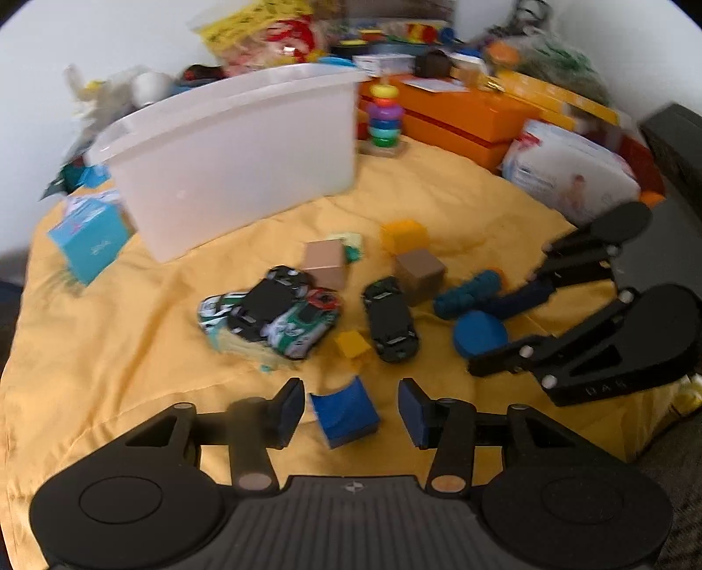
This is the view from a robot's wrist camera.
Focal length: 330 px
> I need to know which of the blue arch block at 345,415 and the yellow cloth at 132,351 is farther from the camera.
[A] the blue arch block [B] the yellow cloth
B
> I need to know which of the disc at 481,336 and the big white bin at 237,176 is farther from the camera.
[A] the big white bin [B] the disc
A
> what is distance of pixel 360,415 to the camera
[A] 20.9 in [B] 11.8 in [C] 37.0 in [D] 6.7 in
D
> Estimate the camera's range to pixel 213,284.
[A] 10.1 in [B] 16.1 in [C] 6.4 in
A
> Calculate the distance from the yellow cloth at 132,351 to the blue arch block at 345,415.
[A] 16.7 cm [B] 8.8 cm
A
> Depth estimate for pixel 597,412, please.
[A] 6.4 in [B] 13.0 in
A
